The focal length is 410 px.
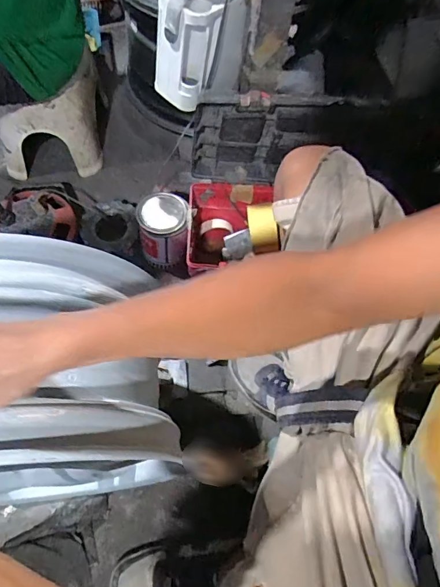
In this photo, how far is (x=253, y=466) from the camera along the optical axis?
683 mm

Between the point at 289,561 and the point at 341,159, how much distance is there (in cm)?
45.9

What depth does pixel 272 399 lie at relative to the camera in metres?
0.725

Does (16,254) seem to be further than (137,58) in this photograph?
No

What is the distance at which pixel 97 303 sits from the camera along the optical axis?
1.361ft

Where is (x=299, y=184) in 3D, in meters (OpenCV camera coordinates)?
(0.095, -0.144, 0.574)

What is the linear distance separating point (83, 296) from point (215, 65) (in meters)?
0.451

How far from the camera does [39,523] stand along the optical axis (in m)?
0.625

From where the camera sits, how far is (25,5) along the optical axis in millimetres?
624

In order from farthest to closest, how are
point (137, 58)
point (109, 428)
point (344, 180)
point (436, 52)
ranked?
point (436, 52)
point (137, 58)
point (344, 180)
point (109, 428)

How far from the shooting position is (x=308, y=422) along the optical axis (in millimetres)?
471

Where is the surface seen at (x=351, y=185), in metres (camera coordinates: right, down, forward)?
(0.147, -0.129, 0.530)

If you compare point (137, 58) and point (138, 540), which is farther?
point (137, 58)

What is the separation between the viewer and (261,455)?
705 millimetres

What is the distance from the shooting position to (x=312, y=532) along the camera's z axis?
0.397 meters

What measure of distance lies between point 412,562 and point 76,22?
88.0 cm

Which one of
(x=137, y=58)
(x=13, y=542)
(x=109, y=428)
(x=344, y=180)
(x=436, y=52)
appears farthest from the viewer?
(x=436, y=52)

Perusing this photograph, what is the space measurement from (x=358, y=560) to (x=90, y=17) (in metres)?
1.321

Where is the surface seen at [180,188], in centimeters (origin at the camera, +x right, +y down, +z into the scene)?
(-10.9, -24.7, 97.1)

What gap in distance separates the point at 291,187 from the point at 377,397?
0.290 meters

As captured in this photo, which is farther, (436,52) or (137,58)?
(436,52)

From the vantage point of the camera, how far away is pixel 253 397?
750 millimetres

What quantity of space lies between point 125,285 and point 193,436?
1.183ft
